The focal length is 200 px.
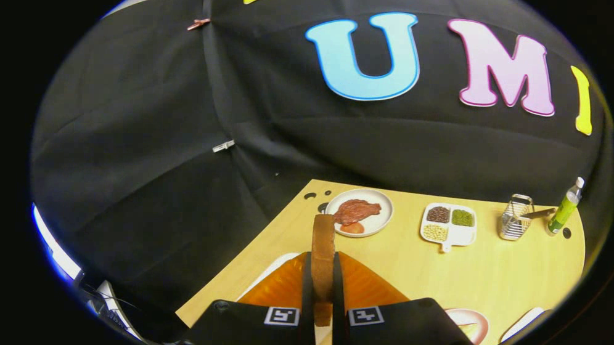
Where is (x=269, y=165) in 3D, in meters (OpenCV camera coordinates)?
(-0.172, -0.037, 0.916)

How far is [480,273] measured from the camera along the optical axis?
27.2 cm

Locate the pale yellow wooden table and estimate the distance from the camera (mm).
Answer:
(468, 272), 295 mm

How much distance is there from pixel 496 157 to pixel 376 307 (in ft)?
2.222

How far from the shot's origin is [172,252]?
624 mm

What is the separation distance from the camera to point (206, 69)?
67.2cm

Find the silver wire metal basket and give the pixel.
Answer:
(515,220)

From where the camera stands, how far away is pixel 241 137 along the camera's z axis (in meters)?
0.836

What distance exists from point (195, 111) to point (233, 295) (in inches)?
29.10

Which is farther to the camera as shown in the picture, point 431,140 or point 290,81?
point 290,81

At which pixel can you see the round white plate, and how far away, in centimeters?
(379,216), 55.3 centimeters

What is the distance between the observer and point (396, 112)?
0.542m

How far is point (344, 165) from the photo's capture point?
0.756 meters

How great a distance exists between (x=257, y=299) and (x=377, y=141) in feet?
2.088

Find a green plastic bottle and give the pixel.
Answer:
(563,209)

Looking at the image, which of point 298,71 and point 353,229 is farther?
point 298,71

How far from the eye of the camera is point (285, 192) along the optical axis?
980 mm

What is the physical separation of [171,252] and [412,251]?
85.3 cm

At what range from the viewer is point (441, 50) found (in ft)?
1.169

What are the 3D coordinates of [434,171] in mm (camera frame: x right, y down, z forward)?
(419, -5, 575)
